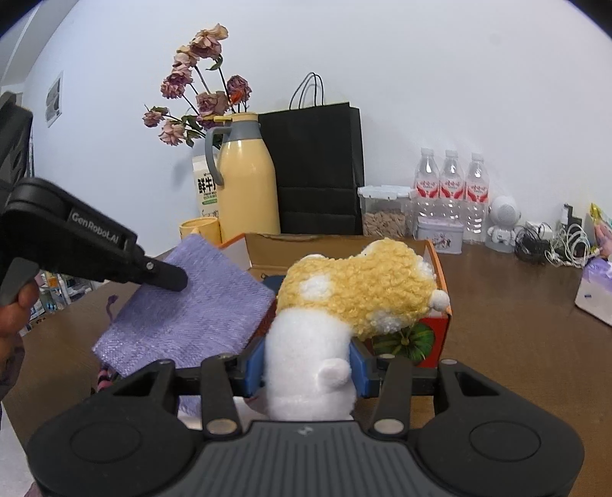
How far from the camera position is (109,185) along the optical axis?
3.676ft

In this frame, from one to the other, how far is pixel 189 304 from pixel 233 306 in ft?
0.129

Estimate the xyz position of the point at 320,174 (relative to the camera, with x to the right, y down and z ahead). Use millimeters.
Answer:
(32, -235, 633)

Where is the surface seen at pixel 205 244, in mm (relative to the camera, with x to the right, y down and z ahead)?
(-87, -27, 234)

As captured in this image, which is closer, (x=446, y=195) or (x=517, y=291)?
(x=517, y=291)

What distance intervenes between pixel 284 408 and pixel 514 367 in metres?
0.278

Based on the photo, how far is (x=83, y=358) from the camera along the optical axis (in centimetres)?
28.9

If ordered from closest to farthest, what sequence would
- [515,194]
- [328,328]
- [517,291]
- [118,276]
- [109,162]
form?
[328,328] → [118,276] → [517,291] → [515,194] → [109,162]

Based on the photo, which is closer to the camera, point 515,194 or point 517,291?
point 517,291

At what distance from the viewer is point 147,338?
0.182 meters

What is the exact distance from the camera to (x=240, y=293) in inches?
9.57

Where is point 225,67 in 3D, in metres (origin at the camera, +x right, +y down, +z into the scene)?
(-0.257, -0.664, 0.698)

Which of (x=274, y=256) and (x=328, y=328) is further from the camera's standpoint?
(x=274, y=256)

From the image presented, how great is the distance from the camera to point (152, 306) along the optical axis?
189 mm

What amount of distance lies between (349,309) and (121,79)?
1.456m

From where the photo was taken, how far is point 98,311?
16.06 inches

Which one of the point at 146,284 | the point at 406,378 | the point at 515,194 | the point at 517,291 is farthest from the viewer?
the point at 515,194

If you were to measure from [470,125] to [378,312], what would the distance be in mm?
665

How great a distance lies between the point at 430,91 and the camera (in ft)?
1.784

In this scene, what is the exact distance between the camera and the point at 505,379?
0.227 meters

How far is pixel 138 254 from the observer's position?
15.5 centimetres

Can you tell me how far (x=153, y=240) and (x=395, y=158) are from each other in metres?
1.020

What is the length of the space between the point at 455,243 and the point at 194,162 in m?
0.671
